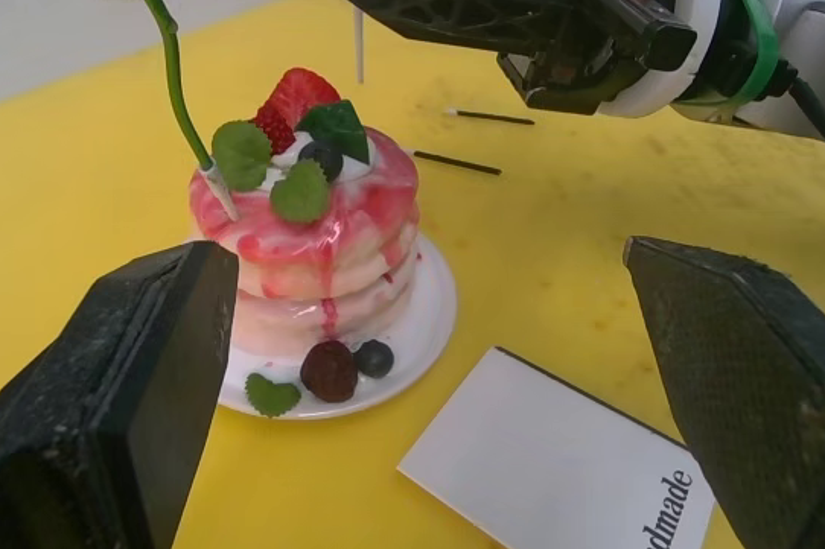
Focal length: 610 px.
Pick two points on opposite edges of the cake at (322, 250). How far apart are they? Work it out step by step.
Real span ~ 9.7 cm
Opposite edges: (273, 92), (352, 345)
Span in the image = sqrt((352 - 273)**2 + (345 - 92)**2) = 265 px
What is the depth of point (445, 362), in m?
0.24
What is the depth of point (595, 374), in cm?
23.5
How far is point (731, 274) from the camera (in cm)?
7.6
